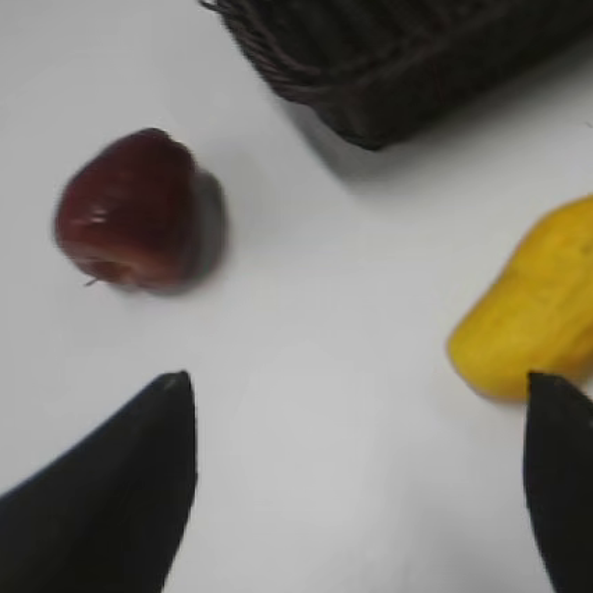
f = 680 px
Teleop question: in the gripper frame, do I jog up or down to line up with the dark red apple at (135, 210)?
down
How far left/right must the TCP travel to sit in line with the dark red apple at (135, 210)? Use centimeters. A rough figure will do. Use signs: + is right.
-10
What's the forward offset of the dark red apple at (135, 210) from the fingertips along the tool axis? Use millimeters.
206
